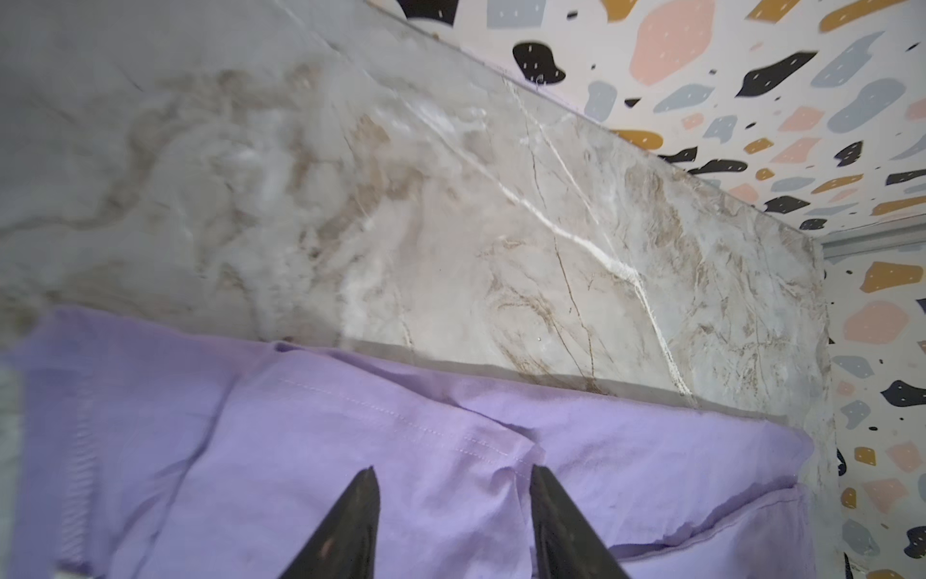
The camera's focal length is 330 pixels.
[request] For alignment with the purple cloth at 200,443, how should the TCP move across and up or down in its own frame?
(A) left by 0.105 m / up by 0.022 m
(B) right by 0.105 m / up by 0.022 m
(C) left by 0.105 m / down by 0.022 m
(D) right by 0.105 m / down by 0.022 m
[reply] C
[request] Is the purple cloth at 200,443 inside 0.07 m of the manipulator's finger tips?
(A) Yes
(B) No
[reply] B
